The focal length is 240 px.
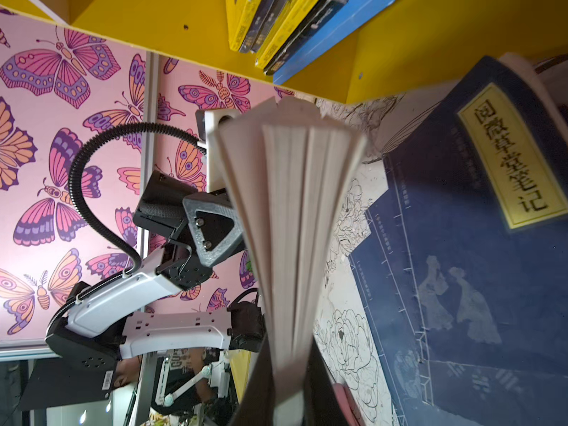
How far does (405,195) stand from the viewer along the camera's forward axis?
235 millimetres

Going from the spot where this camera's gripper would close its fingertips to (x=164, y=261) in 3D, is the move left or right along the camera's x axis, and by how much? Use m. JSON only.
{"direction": "left", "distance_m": 0.173}

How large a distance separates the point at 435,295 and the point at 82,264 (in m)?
0.882

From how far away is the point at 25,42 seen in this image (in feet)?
1.863

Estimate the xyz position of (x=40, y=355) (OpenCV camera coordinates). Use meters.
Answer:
(-0.701, 0.384, 0.708)

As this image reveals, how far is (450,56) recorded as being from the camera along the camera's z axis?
0.233m

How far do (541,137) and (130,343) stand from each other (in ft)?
1.908

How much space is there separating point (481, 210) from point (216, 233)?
0.214m

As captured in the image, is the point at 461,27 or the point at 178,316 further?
the point at 178,316

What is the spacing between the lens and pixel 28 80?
0.586 metres

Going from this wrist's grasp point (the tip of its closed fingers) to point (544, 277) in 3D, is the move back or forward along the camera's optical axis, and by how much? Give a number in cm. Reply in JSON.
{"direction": "forward", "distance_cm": 4.3}

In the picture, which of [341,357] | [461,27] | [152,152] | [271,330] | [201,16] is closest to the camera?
[271,330]

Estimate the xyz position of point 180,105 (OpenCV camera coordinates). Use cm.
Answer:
(-29.5, -28.6, 68.2)

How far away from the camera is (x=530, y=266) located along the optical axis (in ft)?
0.473

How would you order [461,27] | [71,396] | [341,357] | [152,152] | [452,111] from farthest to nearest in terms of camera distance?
1. [71,396]
2. [152,152]
3. [341,357]
4. [461,27]
5. [452,111]

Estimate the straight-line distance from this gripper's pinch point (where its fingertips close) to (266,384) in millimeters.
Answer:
28

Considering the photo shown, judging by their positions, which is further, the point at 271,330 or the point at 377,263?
the point at 377,263

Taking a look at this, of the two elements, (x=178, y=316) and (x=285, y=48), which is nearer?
(x=285, y=48)

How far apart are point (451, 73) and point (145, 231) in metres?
0.768

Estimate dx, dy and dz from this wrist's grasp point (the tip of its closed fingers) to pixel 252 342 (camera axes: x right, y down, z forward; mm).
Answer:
(-66, 204, 413)

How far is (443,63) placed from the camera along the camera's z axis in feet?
0.787

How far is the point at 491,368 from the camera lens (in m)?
0.158

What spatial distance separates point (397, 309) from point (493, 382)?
0.093 metres

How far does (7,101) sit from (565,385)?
100.0 cm

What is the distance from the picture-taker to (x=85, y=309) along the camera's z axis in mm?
377

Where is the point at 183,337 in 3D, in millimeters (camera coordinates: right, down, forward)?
(-194, 223, 470)

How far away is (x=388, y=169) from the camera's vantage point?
259 mm
